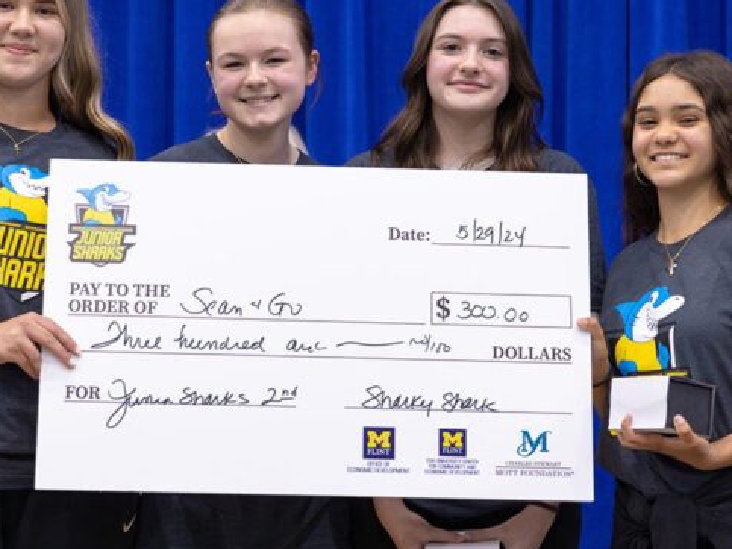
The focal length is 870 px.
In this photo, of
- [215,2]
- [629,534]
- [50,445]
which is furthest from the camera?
[215,2]

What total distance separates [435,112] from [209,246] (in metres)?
0.67

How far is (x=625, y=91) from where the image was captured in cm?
336

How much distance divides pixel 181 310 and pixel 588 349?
2.55ft

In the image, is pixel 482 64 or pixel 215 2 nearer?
pixel 482 64

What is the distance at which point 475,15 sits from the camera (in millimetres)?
1942

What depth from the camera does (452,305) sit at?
5.50ft

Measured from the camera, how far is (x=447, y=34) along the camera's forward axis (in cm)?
195

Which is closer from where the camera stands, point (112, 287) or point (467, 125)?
point (112, 287)

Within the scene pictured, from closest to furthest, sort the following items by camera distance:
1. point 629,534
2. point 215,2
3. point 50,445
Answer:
point 50,445
point 629,534
point 215,2

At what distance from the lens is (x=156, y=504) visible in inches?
69.2

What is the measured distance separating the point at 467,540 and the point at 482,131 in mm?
895

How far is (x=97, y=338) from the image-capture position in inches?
62.4

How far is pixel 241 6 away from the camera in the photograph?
1881mm

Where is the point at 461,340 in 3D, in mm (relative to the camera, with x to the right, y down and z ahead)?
(181, 126, 1670)

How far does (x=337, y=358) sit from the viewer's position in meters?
1.64

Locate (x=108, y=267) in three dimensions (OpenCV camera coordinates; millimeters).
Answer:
(-485, -13, 1605)

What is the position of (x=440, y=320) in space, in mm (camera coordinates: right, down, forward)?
(141, 89, 1673)

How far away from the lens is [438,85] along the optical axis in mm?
1936

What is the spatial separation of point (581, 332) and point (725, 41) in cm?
225

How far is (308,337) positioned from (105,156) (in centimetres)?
59

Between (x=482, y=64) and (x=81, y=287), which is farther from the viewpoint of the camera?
(x=482, y=64)

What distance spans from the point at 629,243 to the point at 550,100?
4.65 feet
